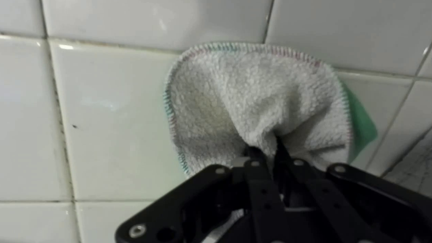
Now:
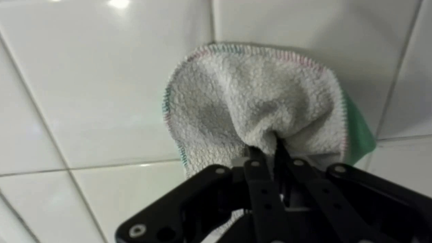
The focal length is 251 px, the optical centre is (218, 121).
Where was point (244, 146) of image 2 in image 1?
moved
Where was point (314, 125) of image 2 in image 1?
moved
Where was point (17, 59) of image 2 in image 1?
out of view
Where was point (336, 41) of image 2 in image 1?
out of view
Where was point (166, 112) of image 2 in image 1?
moved
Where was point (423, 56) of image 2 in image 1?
out of view
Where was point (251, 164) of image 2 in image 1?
on the gripper
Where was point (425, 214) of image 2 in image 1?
on the gripper
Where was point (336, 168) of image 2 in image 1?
on the gripper
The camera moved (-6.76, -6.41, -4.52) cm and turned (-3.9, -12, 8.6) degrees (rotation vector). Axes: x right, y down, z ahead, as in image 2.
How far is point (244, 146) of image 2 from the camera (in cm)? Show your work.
Same point in image 1: it moved, so can't triangulate
Estimated depth ≈ 16.3 cm
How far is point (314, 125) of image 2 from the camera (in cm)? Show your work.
Same point in image 1: it moved, so can't triangulate
Estimated depth ≈ 14.9 cm
